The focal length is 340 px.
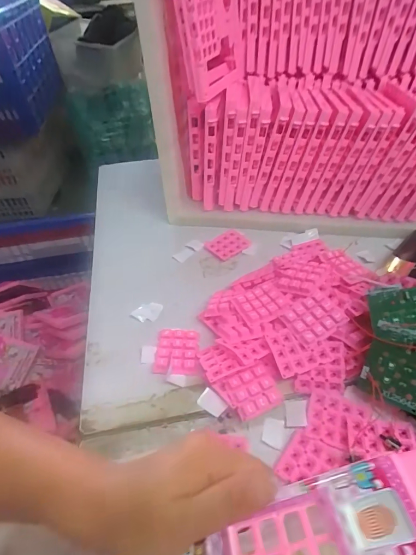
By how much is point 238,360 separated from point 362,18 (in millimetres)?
526

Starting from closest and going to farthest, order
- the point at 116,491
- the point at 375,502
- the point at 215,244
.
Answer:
1. the point at 375,502
2. the point at 116,491
3. the point at 215,244

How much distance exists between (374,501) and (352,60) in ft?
1.956

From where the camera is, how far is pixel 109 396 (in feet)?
1.212

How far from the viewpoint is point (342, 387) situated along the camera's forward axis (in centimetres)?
35.6

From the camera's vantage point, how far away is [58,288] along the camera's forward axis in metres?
1.188

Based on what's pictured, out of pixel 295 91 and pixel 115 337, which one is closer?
pixel 115 337

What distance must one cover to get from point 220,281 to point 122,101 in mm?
1685

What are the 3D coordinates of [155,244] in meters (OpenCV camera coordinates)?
(-0.090, -0.056, 0.584)

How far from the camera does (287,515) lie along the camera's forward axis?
18.1 centimetres

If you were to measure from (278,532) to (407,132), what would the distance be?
49.3 cm

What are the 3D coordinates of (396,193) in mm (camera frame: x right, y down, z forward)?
(285, -128, 515)

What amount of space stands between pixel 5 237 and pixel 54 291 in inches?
9.18

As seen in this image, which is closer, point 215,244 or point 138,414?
point 138,414

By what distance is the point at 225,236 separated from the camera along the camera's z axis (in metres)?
0.555

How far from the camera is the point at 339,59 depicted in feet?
1.752

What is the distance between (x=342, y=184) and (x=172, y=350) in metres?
0.362

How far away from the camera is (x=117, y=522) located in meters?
0.197

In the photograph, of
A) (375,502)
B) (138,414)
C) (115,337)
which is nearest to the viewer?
(375,502)

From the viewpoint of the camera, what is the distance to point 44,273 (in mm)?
1165

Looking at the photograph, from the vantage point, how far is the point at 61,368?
92.9cm

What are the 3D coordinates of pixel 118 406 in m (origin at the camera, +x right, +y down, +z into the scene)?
(-0.095, 0.136, 0.361)
